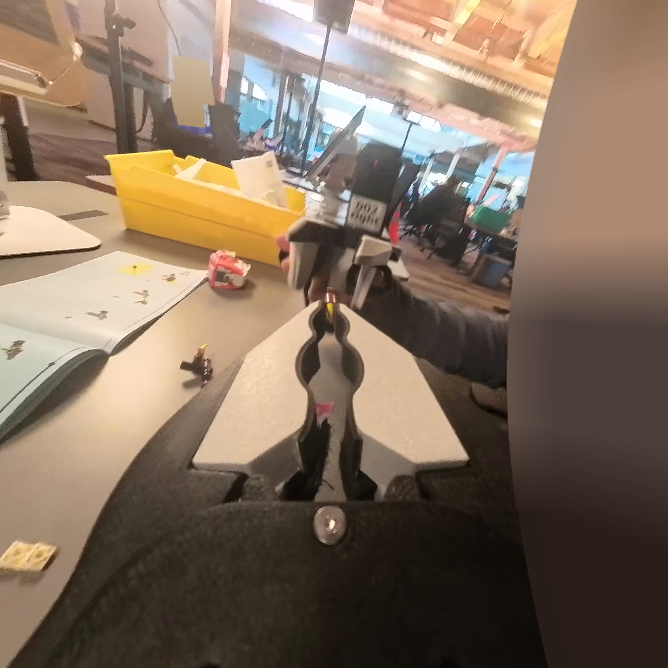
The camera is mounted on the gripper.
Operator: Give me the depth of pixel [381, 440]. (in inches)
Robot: 2.7
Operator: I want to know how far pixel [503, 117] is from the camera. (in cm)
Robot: 474.6
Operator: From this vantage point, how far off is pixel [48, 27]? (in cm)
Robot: 32.4
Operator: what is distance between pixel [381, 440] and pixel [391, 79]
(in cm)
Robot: 643.4
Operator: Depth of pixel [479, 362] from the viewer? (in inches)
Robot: 13.5
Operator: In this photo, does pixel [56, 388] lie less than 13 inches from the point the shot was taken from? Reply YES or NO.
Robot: YES.
